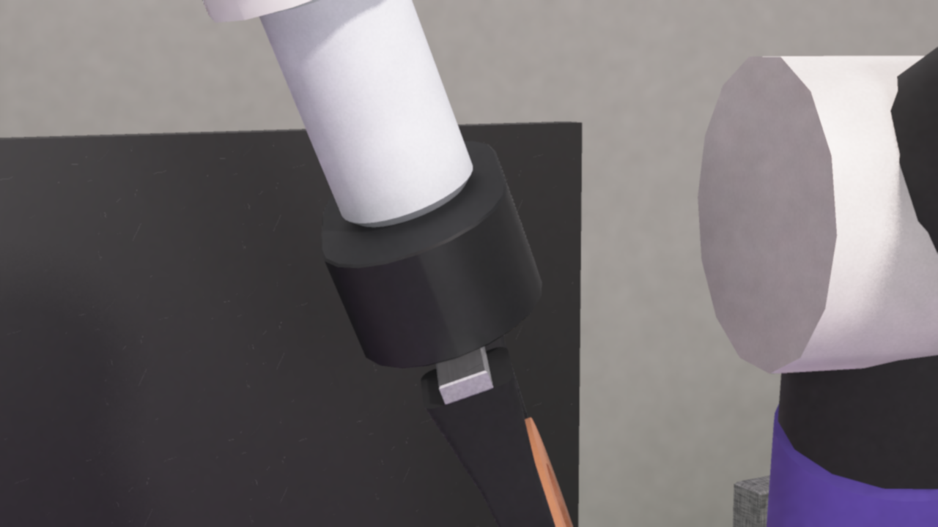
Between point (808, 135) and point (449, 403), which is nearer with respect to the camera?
point (808, 135)

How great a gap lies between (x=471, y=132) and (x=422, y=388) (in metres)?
0.50

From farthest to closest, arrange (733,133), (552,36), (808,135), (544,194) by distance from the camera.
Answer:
1. (552,36)
2. (544,194)
3. (733,133)
4. (808,135)

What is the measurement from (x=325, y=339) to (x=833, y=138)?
0.55 metres

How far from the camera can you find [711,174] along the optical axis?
0.38 meters

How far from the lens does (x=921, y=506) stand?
368 millimetres

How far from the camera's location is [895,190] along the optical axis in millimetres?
314

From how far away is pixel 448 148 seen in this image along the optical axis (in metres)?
0.38

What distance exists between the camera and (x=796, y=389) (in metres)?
0.38

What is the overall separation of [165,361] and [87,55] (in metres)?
2.21

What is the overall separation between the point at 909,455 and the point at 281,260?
51.0 centimetres

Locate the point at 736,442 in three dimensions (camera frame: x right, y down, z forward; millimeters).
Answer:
(710, 475, 3558)

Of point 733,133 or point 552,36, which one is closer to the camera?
point 733,133

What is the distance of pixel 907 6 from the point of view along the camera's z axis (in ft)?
11.67

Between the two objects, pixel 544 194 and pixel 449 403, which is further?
pixel 544 194

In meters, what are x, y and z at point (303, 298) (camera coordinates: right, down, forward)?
(-0.101, 0.022, 0.822)

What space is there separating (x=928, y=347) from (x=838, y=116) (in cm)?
6.6

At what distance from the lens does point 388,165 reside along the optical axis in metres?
0.38

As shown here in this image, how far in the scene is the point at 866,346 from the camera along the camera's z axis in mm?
332

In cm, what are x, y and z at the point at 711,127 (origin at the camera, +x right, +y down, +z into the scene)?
(6.8, -3.8, 37.9)

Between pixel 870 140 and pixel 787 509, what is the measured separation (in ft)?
0.42

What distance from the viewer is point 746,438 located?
140.42 inches

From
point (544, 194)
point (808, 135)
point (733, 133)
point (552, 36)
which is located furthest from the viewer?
point (552, 36)
